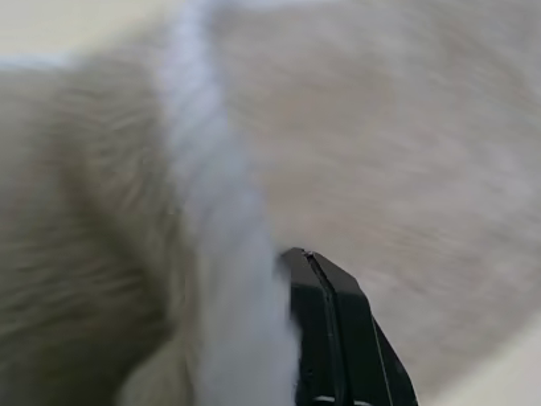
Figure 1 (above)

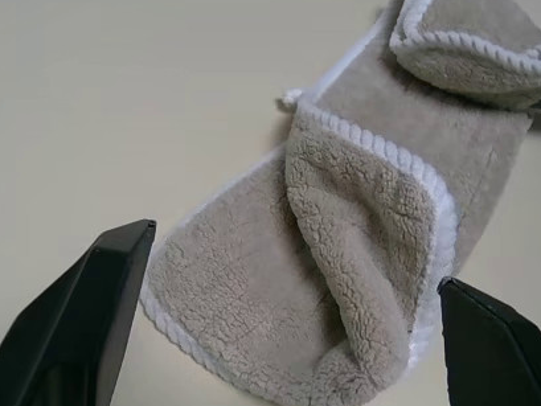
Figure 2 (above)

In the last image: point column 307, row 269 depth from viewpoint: 23.6 cm
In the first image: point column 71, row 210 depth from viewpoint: 12.3 cm
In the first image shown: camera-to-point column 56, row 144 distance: 12.8 cm
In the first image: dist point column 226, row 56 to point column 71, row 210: 6.3 cm
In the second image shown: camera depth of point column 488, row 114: 31.5 cm
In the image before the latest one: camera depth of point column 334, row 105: 16.5 cm
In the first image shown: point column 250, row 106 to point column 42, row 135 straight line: 5.6 cm
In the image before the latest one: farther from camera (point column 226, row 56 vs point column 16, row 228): Point column 226, row 56
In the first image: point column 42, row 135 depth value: 12.8 cm
